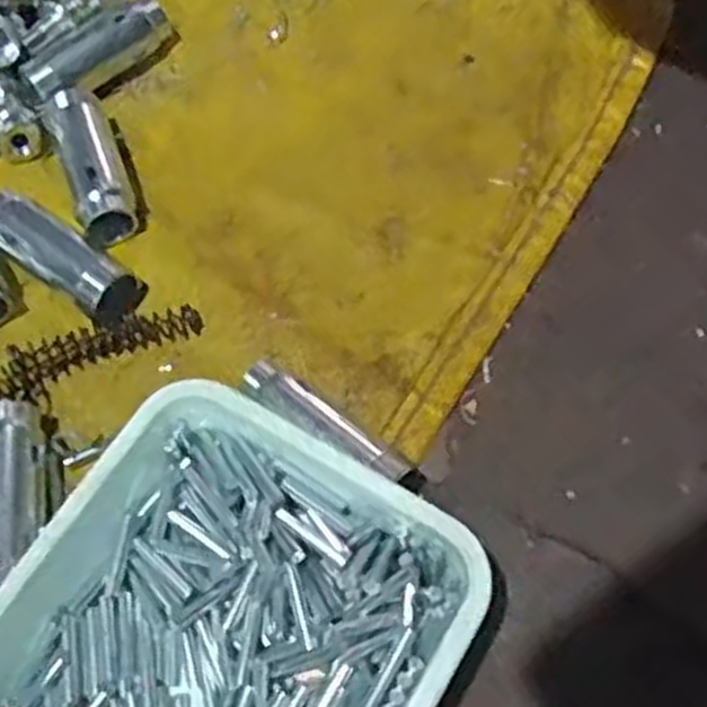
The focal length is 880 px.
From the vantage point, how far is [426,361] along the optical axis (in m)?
0.335

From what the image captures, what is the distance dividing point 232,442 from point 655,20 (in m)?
0.277

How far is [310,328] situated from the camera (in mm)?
345

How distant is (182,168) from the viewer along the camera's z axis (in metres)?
0.379

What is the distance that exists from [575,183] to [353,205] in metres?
0.093

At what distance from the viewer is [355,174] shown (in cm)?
37.8

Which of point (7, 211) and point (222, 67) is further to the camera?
point (222, 67)

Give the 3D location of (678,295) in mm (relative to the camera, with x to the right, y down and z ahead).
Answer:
(127, -23, 353)

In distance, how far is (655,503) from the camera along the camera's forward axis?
31.3 cm

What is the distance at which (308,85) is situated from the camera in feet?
1.311

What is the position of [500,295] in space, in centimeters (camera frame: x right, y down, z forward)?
(5.7, -2.2, 34.7)

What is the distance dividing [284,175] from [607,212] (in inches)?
5.34

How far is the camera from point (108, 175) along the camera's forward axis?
355 millimetres

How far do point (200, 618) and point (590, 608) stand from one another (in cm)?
13.0

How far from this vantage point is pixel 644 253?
0.362 metres

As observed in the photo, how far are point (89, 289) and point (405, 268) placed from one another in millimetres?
124

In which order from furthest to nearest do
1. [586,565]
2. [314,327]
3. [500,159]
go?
[500,159], [314,327], [586,565]

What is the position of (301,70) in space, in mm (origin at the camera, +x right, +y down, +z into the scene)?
(-24, -129, 403)

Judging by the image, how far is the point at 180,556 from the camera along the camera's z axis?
11.43 inches

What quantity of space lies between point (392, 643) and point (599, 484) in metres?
0.097

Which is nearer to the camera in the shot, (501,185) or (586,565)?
(586,565)

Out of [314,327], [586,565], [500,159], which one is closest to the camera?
[586,565]

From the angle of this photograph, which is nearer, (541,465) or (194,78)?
(541,465)
